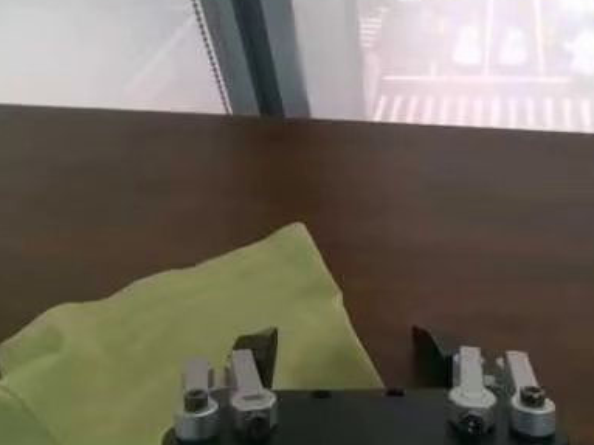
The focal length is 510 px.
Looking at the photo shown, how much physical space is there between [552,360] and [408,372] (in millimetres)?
67

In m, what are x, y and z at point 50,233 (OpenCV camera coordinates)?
(-0.163, 0.007, 0.346)

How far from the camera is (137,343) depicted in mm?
273

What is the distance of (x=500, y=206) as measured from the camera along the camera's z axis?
0.961 ft

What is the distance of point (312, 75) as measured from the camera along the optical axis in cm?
53.1

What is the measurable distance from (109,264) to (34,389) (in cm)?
8.1

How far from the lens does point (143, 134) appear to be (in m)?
0.414

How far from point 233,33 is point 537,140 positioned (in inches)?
12.66

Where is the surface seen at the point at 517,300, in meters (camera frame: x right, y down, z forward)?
(0.109, 0.038, 0.248)

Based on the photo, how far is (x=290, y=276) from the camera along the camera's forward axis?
0.275 m

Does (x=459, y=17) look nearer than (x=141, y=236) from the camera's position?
No

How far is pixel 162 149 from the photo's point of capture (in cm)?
39.4

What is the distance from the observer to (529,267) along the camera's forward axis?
0.260 metres

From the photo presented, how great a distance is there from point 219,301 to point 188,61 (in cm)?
36.8

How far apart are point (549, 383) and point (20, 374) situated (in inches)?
9.98

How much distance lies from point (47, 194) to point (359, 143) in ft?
0.748

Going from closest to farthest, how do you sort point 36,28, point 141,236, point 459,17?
point 141,236 < point 459,17 < point 36,28

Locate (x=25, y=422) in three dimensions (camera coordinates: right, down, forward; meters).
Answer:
(-0.135, 0.099, 0.259)

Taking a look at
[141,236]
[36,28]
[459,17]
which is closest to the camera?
[141,236]

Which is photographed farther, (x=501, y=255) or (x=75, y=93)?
(x=75, y=93)

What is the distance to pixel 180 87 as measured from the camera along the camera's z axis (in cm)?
59.0

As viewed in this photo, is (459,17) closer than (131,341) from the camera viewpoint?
No

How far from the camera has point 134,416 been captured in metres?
0.257
